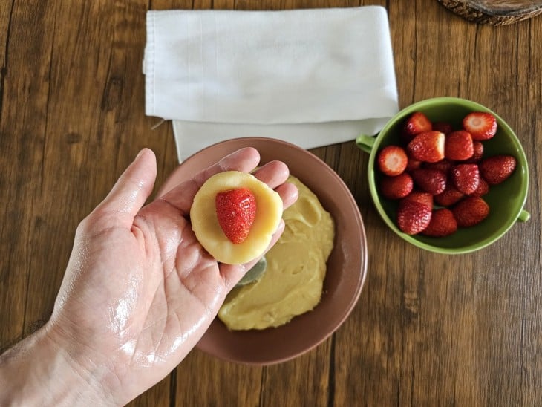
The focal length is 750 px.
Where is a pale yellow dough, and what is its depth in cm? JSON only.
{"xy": [286, 269], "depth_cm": 64.6}
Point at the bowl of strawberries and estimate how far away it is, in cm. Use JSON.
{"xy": [447, 174], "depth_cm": 66.3}
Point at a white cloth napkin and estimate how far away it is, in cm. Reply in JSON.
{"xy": [270, 75], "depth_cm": 69.9}
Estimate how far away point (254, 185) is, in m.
0.598
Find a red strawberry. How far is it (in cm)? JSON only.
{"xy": [235, 212], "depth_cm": 57.8}
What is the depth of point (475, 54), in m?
0.702
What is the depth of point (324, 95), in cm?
69.3
